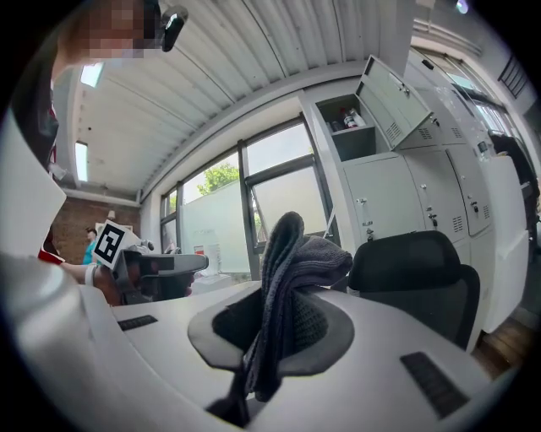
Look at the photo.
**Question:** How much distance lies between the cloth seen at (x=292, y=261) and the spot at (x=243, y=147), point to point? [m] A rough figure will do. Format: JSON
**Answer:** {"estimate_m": 2.0}

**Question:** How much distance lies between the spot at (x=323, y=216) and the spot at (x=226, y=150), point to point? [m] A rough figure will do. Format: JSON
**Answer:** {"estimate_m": 1.8}

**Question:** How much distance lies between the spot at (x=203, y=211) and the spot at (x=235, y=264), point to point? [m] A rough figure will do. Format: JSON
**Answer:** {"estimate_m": 1.0}

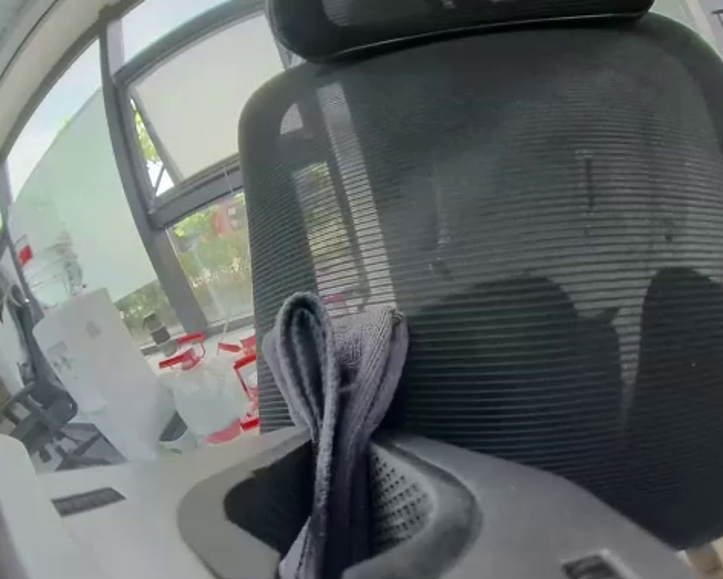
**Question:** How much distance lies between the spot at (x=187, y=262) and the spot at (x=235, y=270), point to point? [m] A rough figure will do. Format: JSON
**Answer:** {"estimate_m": 0.3}

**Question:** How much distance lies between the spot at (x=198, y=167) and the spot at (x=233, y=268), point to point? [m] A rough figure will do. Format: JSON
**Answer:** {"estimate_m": 0.6}

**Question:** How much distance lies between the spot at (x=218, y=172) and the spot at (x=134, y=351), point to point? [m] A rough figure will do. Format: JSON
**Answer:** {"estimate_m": 0.9}

